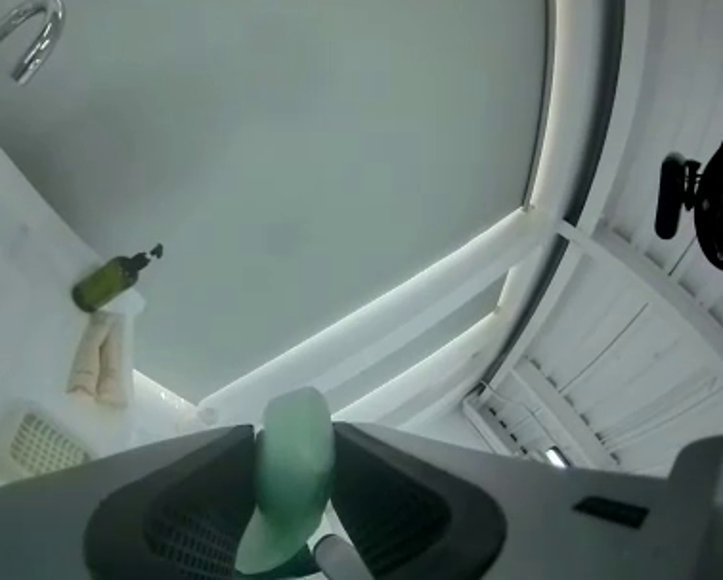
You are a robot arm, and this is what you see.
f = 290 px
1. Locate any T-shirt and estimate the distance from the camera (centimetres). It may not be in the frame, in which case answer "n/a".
n/a
